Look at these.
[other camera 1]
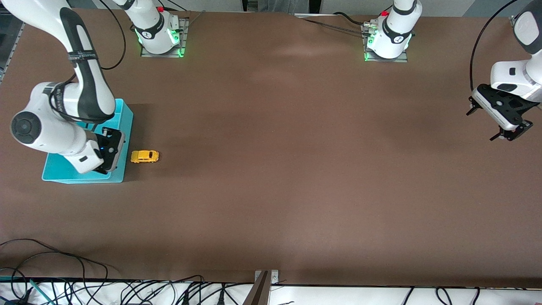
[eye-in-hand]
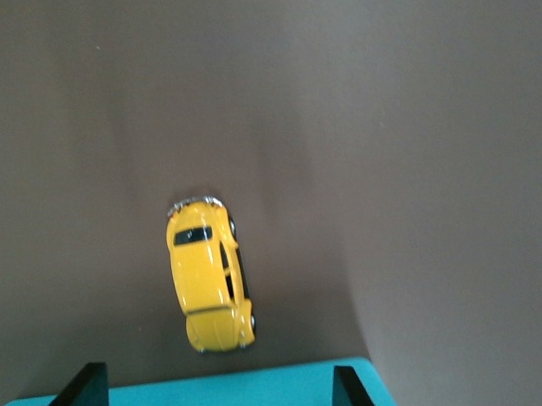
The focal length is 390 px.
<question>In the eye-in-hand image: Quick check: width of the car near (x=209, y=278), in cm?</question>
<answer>It measures about 4.8 centimeters.</answer>
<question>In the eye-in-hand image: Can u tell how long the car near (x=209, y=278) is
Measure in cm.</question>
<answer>10.9 centimeters or so.</answer>
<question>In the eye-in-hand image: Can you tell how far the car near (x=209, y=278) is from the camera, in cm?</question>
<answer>Around 24.6 centimeters.</answer>
